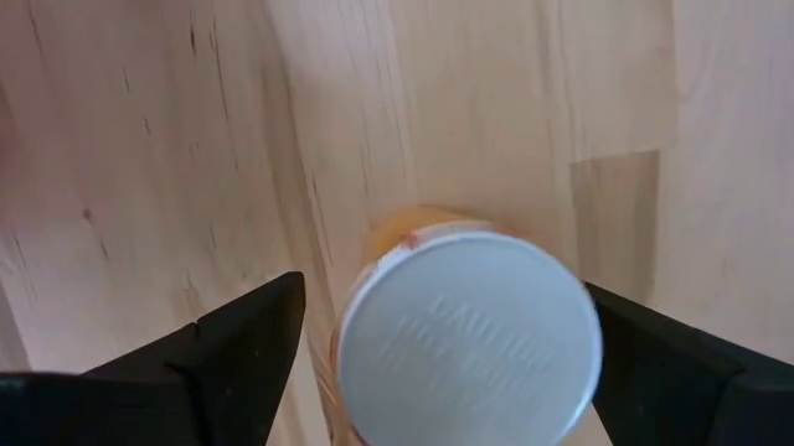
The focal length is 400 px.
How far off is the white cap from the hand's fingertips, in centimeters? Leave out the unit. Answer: 4.3
